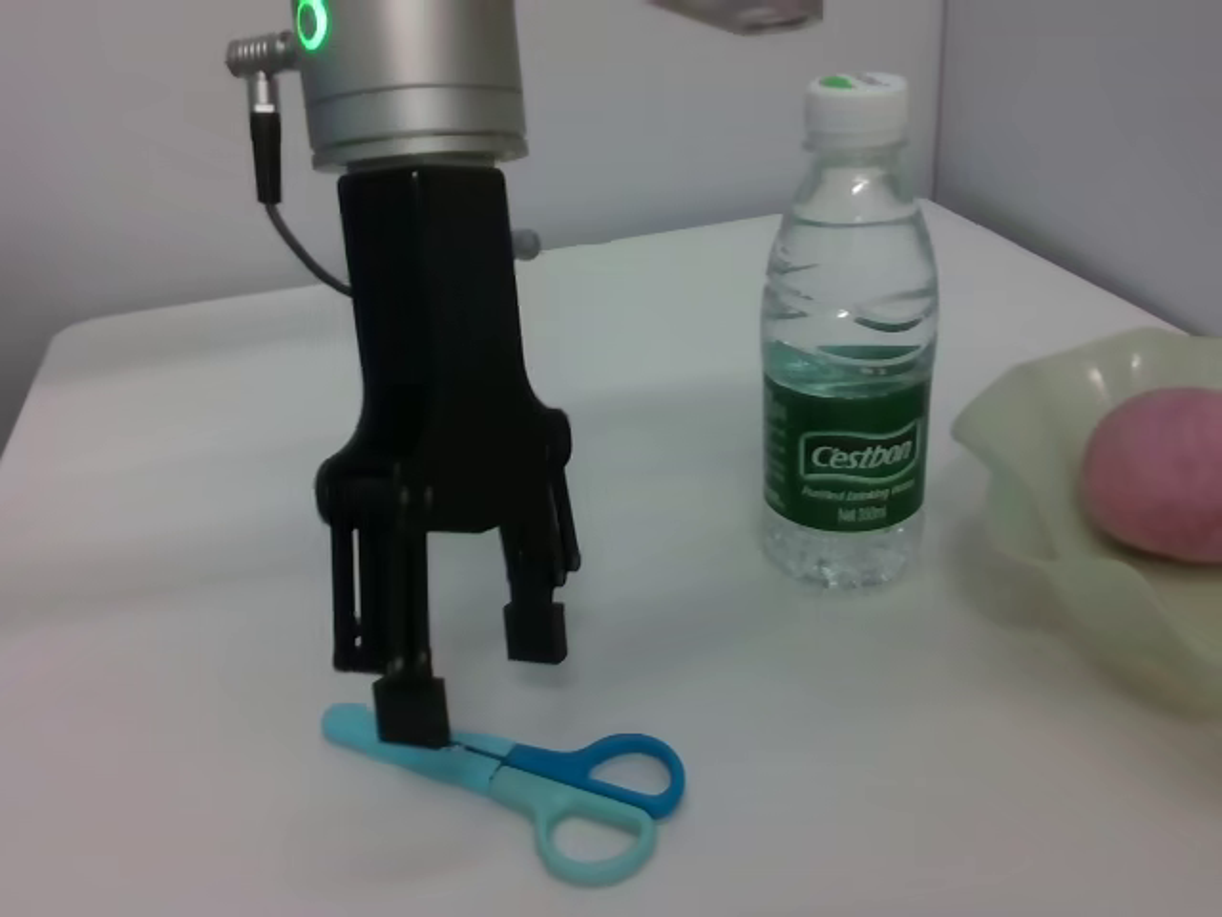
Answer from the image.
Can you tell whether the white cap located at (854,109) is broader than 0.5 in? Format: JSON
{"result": true}

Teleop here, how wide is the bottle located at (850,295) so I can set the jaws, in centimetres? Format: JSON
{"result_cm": 5.8}

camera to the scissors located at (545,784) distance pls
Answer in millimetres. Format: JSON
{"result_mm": 345}

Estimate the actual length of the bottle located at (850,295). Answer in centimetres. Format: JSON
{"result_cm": 17.6}

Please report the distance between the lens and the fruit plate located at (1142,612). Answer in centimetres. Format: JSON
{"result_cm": 33.1}

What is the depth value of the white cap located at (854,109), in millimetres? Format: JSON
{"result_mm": 354}

